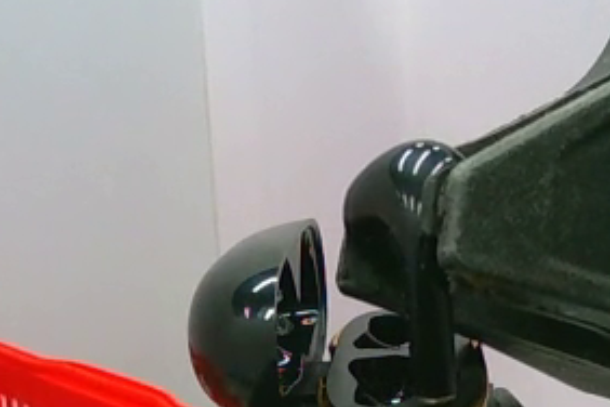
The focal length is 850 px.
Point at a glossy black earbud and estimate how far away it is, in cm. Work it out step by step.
Location: (258, 299)
Edges: (189, 321), (325, 321)
Span in pixels = 325 - 189 = 136 px
True span ≈ 2.1 cm
Distance from the camera = focal length * true span / span in pixels = 850 * 2.1 / 136 = 13.1 cm
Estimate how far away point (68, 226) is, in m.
0.752
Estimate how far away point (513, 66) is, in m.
0.684
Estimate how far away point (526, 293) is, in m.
0.100
